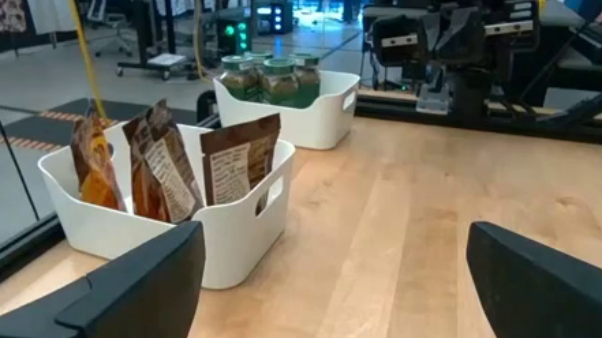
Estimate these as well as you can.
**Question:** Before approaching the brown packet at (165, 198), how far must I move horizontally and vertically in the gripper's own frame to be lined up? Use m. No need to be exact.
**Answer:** To line the gripper up with the brown packet at (165, 198) in its own frame, it should move 0.11m to the left and 0.08m down.

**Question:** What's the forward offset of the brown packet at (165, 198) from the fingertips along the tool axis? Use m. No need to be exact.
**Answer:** Along the tool axis, the brown packet at (165, 198) sits beyond the tool tip by 0.21m.

